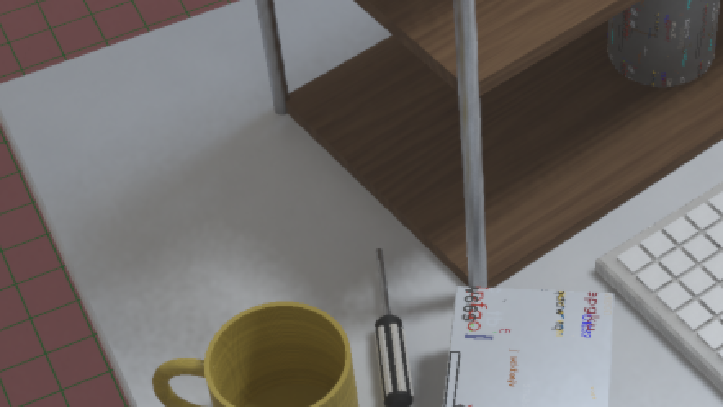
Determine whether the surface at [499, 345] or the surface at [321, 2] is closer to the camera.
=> surface at [499, 345]
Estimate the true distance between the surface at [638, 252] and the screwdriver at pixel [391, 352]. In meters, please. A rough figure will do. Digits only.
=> 0.17
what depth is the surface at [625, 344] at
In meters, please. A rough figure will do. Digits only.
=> 1.10
